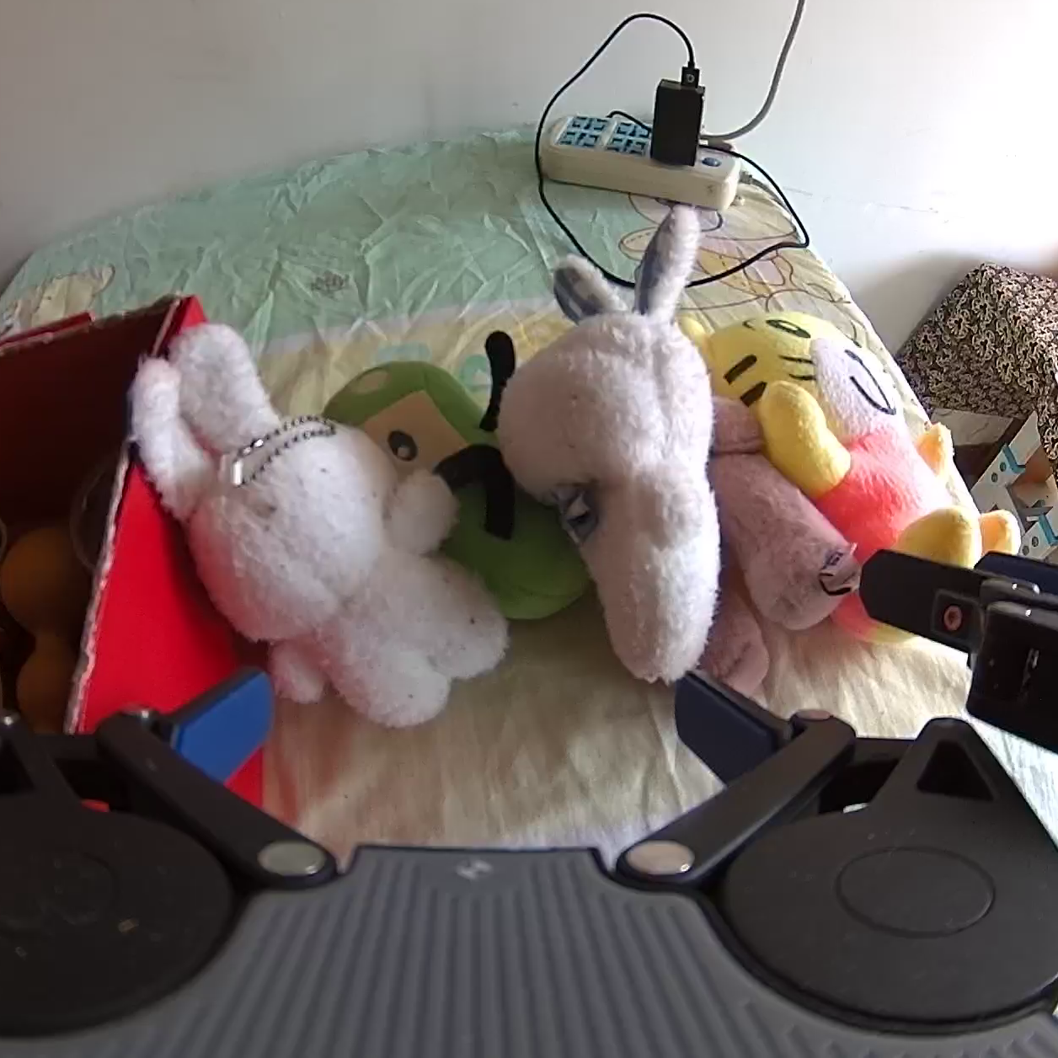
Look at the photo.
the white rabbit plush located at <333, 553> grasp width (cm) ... 7.7
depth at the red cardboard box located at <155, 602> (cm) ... 17.4
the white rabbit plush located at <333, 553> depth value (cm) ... 19.5
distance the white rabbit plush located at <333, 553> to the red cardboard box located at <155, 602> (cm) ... 5.9
